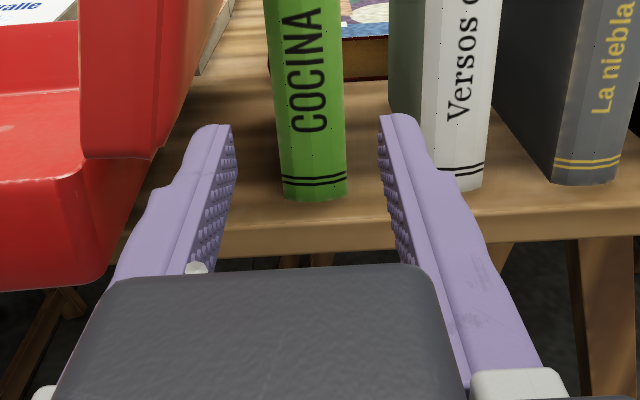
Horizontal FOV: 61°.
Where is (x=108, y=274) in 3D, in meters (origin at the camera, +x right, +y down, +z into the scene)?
(-0.541, 0.191, 1.389)

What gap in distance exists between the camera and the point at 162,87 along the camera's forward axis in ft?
0.57

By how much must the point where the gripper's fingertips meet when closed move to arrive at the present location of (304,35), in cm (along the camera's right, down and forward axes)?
(-0.2, -4.9, 5.2)

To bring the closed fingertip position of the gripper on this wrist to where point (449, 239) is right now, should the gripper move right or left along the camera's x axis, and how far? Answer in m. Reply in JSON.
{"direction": "right", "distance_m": 0.029}

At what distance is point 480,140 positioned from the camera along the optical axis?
24.9 centimetres

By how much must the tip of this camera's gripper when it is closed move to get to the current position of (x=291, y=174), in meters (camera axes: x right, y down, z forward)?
(-0.009, 0.005, 0.088)

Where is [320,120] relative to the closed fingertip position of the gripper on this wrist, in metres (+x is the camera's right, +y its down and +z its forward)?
(0.004, -0.018, 0.072)

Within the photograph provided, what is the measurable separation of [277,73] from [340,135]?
4.0 cm

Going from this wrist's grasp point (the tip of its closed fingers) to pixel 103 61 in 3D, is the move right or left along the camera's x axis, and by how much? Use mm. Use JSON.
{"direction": "left", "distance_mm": 61}

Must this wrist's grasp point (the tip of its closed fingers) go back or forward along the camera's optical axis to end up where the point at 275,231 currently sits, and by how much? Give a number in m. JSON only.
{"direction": "forward", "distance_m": 0.082}

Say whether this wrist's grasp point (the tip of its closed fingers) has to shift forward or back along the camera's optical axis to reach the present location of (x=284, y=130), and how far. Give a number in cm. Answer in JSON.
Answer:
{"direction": "forward", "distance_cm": 7.7}

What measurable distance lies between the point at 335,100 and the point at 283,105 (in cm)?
2.3

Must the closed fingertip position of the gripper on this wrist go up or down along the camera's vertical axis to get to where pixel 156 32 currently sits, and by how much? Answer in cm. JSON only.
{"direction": "up", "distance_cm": 3.3}

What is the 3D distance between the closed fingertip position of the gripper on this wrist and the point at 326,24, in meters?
0.07

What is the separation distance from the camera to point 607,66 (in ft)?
0.75

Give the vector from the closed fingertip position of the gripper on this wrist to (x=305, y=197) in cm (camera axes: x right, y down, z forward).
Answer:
(-0.3, 1.6, 9.3)

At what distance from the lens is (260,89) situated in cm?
40.0

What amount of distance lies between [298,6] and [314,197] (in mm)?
88

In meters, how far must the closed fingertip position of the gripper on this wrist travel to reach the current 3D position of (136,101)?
0.06

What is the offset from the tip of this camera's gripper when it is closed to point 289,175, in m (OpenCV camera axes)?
(-0.010, 0.006, 0.089)
